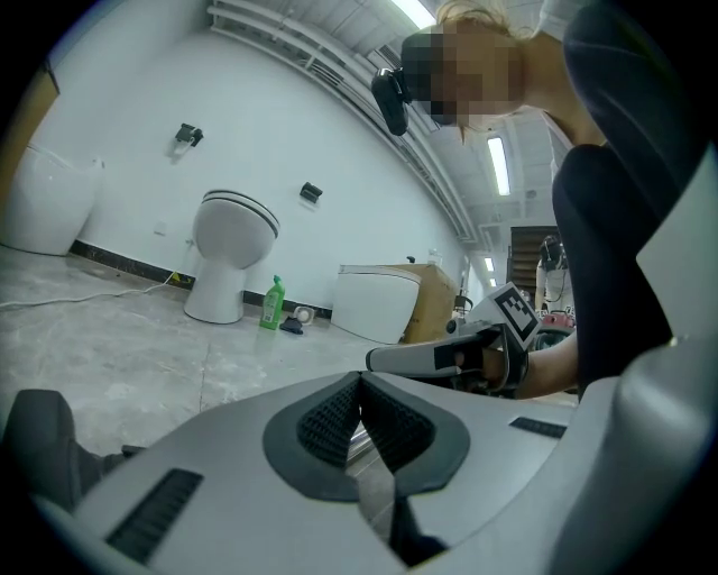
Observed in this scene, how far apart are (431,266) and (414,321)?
462 millimetres

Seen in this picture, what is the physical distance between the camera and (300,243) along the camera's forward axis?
56.84 inches

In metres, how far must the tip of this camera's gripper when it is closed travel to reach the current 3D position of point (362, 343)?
0.865

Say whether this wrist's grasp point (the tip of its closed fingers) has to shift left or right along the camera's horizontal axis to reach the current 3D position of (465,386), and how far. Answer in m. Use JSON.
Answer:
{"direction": "right", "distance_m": 0.097}

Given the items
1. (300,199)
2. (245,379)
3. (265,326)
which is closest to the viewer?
(245,379)

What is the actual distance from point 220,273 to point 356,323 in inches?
34.59

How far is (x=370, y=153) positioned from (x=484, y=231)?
3542 millimetres

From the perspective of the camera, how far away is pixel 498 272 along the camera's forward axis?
5.004 m

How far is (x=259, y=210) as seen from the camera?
0.490 meters

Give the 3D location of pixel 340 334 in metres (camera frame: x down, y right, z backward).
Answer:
(0.288, -0.115, -1.045)

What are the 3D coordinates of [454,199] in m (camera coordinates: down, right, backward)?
(-1.783, 1.918, -2.897)

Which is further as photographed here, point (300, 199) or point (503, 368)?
point (300, 199)

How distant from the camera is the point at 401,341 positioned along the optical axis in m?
1.298

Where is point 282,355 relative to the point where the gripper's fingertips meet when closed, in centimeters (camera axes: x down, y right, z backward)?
(14.3, -23.2, -34.4)

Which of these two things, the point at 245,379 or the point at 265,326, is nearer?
the point at 245,379

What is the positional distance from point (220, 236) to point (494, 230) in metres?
5.213

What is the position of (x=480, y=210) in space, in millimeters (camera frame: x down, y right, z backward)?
(-1867, 2914, -3340)

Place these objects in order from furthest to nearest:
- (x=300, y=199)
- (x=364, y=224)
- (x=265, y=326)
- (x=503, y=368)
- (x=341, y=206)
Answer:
(x=364, y=224) → (x=341, y=206) → (x=300, y=199) → (x=265, y=326) → (x=503, y=368)

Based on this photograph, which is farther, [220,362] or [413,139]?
[413,139]

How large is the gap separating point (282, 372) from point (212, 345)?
8.16 inches

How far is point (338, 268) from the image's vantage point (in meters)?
1.734

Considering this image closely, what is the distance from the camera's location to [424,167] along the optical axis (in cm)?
241.2

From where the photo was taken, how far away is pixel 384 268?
110.9 cm

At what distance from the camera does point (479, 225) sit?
11.494 ft

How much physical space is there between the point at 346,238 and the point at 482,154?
265.6 centimetres

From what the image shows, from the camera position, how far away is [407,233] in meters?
2.498

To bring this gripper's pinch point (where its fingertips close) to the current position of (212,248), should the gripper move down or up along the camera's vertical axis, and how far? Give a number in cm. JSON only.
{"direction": "up", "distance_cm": 19.0}
